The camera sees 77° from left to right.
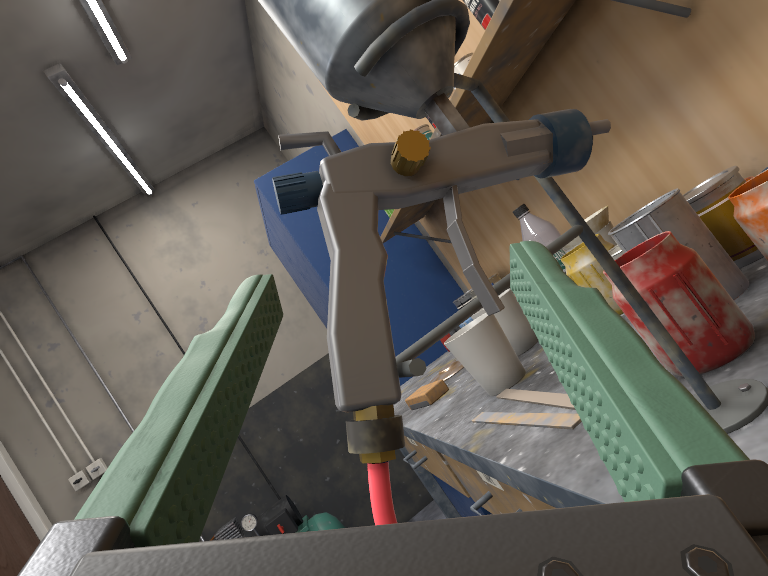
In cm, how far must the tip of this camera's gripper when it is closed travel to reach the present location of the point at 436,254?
183.7

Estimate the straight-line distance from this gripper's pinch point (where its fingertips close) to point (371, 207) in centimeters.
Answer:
8.3

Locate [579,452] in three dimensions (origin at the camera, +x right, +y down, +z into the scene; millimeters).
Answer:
(176, 148, 436)

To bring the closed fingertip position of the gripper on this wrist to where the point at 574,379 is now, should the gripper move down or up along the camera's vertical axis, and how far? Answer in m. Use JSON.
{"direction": "down", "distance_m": 0.023}

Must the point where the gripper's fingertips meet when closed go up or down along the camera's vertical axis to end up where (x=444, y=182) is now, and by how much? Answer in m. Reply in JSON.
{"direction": "up", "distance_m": 0.052}

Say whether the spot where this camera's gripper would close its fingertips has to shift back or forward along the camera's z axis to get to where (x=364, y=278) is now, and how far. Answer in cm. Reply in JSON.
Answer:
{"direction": "forward", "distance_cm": 6.5}

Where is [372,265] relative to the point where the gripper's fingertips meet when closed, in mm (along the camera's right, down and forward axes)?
(-9, -8, 67)

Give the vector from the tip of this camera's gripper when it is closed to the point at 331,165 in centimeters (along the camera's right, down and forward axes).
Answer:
(-2.9, -5.9, 7.4)

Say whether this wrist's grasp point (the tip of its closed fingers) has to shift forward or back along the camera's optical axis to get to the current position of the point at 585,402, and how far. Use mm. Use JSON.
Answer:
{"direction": "back", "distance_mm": 64}

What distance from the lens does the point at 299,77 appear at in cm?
216.6

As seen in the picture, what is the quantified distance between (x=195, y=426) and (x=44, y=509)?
3.305 metres

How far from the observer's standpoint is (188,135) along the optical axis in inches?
111.21

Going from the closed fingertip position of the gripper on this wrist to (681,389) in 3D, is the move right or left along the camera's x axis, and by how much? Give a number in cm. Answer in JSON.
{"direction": "right", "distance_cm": 5.2}

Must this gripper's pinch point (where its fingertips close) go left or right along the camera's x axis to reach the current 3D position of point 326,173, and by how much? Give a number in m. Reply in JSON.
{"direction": "left", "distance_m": 0.032}

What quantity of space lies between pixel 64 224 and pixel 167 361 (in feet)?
3.294

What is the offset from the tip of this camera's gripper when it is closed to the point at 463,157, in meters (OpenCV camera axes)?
(0.039, -0.067, 0.088)

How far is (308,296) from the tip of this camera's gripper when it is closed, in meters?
2.469

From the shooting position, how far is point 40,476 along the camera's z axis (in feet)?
8.669

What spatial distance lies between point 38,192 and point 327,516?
88.45 inches

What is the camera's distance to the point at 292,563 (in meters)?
0.057
